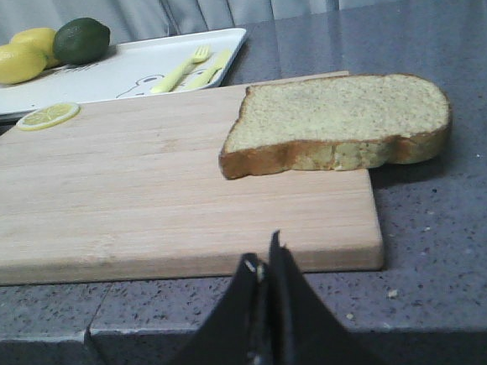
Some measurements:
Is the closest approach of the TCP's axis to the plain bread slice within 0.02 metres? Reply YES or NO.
NO
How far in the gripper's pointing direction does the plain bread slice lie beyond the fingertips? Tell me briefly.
About 0.167 metres along the axis.
